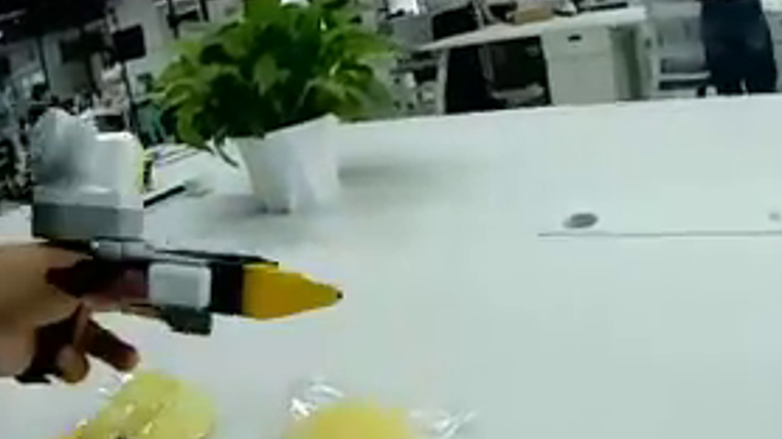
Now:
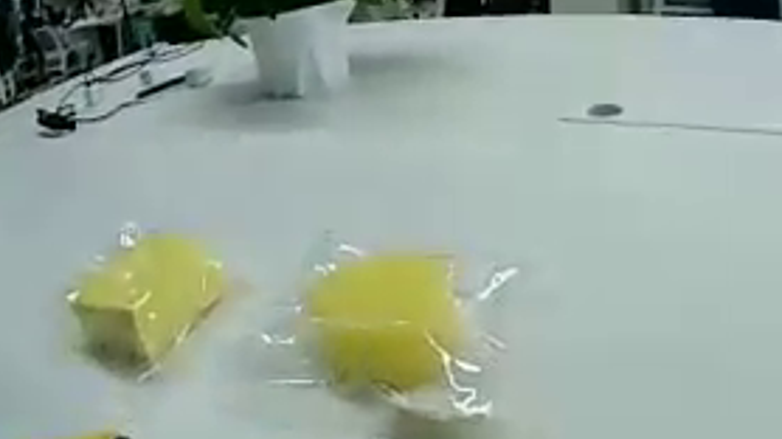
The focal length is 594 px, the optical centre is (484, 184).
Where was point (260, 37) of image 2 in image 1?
[250, 155]
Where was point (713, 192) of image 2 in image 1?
[676, 309]
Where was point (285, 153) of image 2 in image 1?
hidden
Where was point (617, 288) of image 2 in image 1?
[570, 421]
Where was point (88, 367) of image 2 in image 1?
out of view
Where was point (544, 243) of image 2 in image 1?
[506, 375]
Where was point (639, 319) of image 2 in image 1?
out of view
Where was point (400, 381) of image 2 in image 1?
out of view
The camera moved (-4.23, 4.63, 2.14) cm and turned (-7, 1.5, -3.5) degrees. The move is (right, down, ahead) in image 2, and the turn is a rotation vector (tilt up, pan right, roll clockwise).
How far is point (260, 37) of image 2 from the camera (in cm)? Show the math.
Same point in image 1: (250, 155)
Lens distortion: too large to triangulate
Estimated depth ≈ 77.0 cm
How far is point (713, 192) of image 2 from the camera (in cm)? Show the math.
Same point in image 1: (676, 309)
Lens distortion: too large to triangulate
Estimated depth ≈ 44.1 cm
